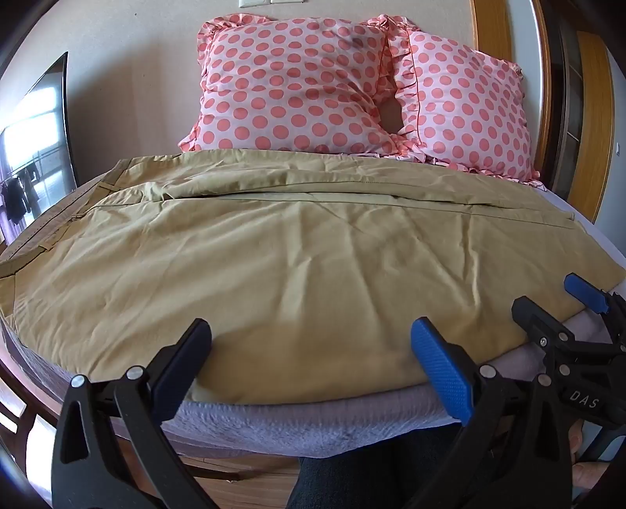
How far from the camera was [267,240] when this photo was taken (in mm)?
186

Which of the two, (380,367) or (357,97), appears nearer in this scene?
(380,367)

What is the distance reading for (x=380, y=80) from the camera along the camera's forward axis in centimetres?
45.4

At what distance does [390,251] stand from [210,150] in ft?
1.271

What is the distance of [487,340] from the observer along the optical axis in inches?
4.00

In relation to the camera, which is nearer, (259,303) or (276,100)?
(259,303)

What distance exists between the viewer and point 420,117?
436mm

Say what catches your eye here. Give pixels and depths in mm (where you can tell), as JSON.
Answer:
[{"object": "framed mirror", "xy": [35, 153]}, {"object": "grey-lilac sheet", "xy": [313, 422], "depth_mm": 83}]

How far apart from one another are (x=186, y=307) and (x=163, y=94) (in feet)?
2.287

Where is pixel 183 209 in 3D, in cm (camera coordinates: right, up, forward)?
(-13.1, 4.8, 21.7)

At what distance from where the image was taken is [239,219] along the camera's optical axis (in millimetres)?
215

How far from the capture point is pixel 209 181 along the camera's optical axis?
0.804 feet

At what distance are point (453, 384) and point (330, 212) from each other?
18.5 centimetres

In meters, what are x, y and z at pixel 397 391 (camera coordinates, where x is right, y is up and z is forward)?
(0.038, -0.060, 0.090)

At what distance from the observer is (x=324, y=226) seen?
0.668ft

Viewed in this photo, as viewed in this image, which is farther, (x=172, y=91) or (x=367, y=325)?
(x=172, y=91)

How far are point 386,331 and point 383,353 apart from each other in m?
0.014

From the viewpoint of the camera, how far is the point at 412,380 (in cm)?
9.2
